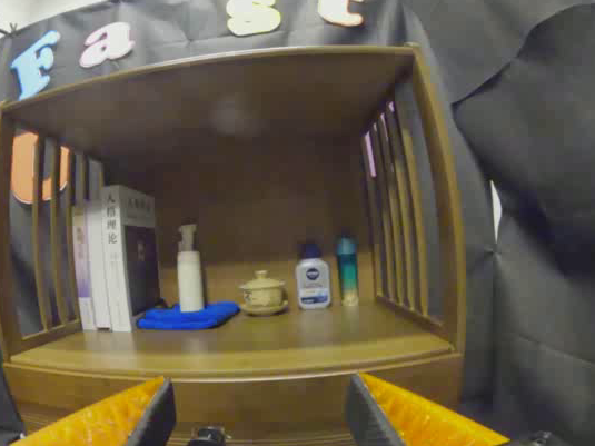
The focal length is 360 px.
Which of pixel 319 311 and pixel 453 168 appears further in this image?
pixel 319 311

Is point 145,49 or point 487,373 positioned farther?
point 145,49

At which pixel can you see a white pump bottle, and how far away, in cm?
(189,269), 63.0 cm

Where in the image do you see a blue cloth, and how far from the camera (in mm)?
(186,320), 531 mm

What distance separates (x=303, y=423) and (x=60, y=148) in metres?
0.593

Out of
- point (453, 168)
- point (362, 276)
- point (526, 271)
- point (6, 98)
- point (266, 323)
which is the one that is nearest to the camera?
point (453, 168)

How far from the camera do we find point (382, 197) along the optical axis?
1.929 feet

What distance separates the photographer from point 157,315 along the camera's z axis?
0.540 metres

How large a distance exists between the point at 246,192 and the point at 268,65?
33.6cm

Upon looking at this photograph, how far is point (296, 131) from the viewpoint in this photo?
2.088 feet

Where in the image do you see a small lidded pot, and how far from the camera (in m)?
(261, 291), 0.604 m

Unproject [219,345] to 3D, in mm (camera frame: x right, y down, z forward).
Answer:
(-99, 181, 431)

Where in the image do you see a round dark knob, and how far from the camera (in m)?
(208,443), 0.261 m

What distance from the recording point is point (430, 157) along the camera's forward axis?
14.72 inches

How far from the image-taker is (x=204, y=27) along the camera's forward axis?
1140 mm

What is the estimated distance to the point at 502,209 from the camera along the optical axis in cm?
96.7

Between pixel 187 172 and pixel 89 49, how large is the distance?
1.010 m

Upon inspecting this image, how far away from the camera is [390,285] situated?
22.57 inches

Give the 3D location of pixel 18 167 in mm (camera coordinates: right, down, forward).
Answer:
(-949, -239, 941)

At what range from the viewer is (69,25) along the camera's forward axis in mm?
1111

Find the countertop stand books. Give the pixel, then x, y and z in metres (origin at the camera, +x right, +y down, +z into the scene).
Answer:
(116, 256), at (-0.286, 0.059, 0.515)

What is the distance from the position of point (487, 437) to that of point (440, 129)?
1.147ft

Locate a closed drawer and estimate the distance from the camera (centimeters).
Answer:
[265,418], 30.6 centimeters
